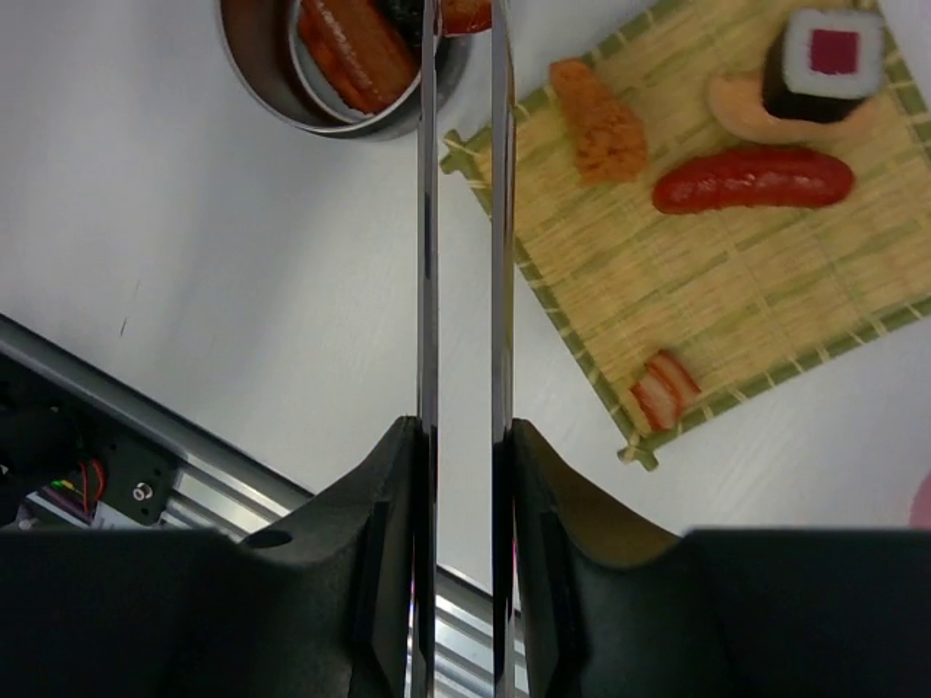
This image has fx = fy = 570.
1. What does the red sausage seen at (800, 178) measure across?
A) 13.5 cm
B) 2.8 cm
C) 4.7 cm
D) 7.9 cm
B) 2.8 cm
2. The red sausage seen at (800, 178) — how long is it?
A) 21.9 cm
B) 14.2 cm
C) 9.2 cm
C) 9.2 cm
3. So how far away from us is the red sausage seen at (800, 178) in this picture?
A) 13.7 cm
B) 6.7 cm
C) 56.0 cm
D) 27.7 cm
D) 27.7 cm
